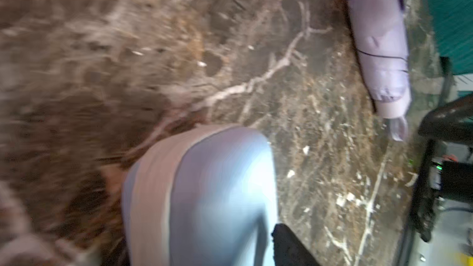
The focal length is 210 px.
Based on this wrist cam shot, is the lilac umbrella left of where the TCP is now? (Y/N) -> N
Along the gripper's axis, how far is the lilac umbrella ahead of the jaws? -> Approximately 17.5cm.
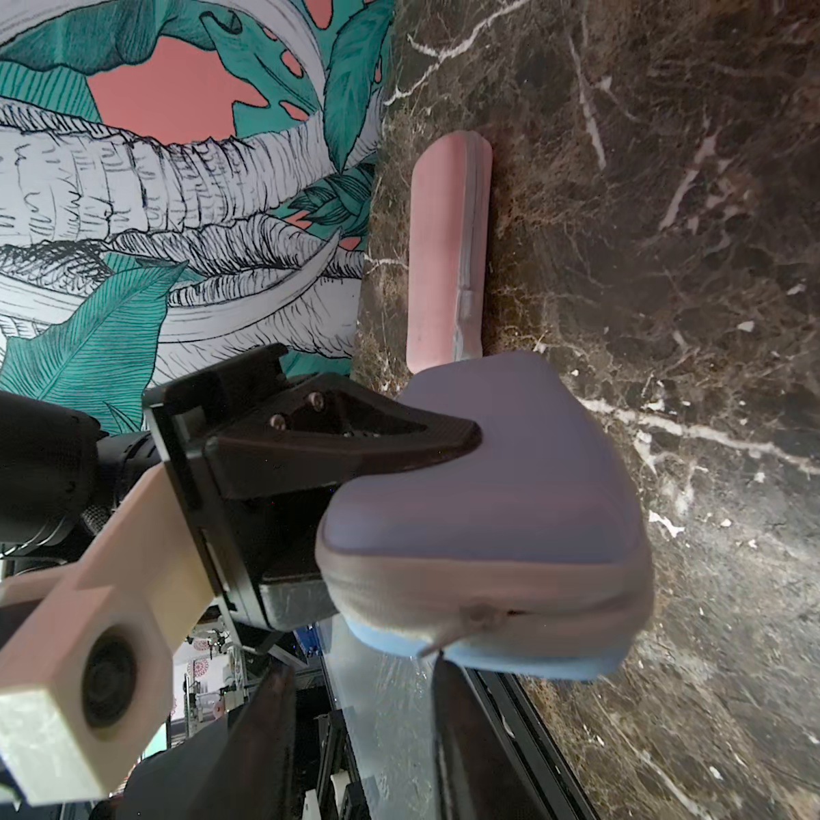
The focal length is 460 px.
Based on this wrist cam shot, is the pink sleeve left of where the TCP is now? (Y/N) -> N
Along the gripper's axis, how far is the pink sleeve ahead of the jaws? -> Approximately 30.2cm.
